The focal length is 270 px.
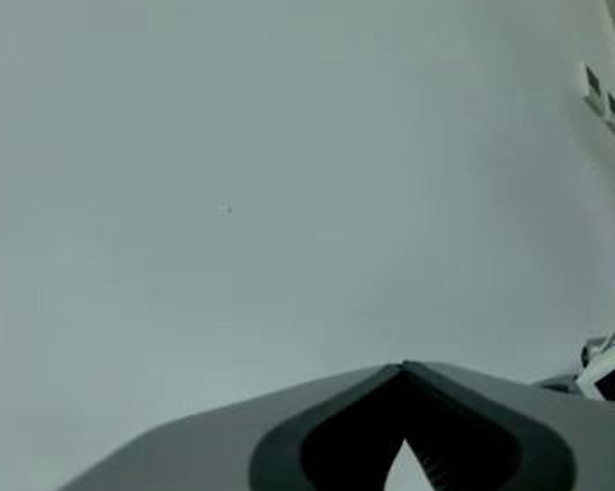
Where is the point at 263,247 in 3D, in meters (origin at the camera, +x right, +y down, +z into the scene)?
(-0.028, 0.001, 0.178)

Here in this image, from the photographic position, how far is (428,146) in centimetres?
19.9

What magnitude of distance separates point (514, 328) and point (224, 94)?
0.343m

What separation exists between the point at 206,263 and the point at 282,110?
0.362ft

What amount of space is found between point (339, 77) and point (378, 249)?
0.443ft

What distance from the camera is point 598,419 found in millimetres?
34

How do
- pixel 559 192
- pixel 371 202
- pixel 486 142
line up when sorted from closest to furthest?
pixel 371 202 → pixel 486 142 → pixel 559 192

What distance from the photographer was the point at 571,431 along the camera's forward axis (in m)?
0.035

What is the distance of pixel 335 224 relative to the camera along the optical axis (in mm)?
186

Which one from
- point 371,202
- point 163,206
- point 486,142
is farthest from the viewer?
point 486,142

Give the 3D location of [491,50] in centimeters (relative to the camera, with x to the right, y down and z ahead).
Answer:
(19.5, -23.2, 21.2)

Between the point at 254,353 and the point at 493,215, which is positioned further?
the point at 493,215

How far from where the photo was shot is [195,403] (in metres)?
0.171

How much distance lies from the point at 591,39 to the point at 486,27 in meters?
0.463

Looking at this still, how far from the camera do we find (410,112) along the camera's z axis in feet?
0.639

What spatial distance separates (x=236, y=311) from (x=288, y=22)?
0.686 ft

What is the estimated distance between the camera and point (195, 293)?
0.171 metres

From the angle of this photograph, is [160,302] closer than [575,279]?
Yes

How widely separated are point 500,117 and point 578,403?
0.285 meters

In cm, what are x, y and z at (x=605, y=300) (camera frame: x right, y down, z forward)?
(51.8, 11.6, 28.1)

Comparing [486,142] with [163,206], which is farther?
[486,142]

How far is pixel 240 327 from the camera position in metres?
0.176

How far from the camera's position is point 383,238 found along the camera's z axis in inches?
7.61
